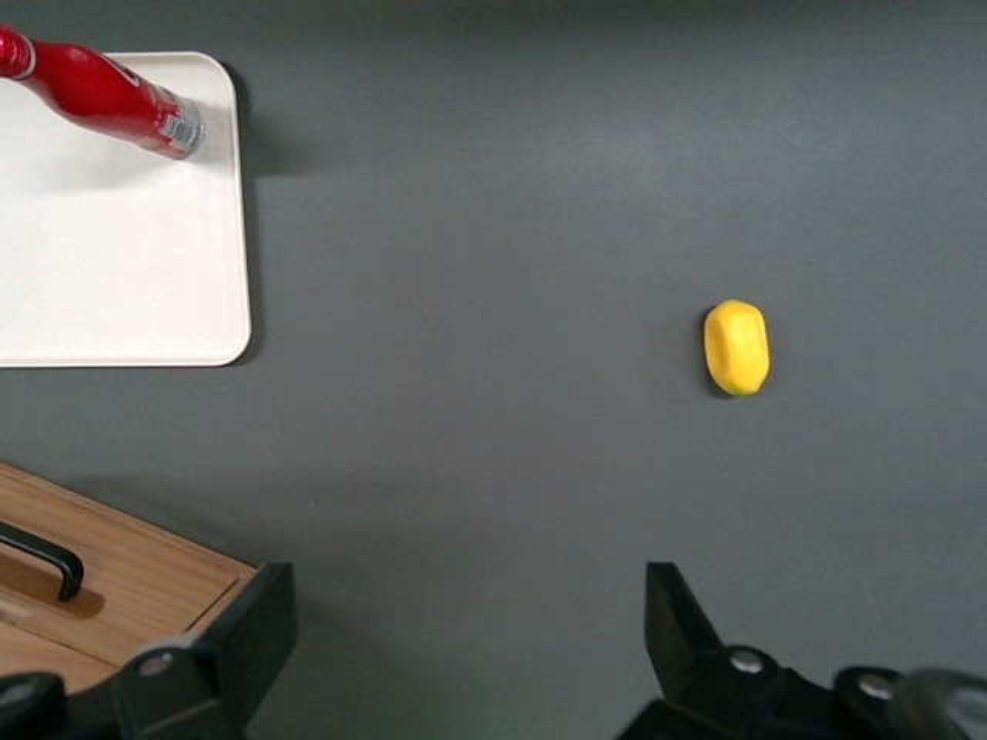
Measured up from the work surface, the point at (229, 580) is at 2.7 cm.
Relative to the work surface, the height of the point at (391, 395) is 0.0 cm.
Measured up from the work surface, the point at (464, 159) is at 0.0 cm.
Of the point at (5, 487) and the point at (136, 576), the point at (136, 576) is higher.
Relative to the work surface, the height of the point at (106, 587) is 9.5 cm.
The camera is 53.5 cm above the work surface.
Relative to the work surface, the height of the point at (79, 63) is 13.8 cm.
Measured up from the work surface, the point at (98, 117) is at 11.8 cm.
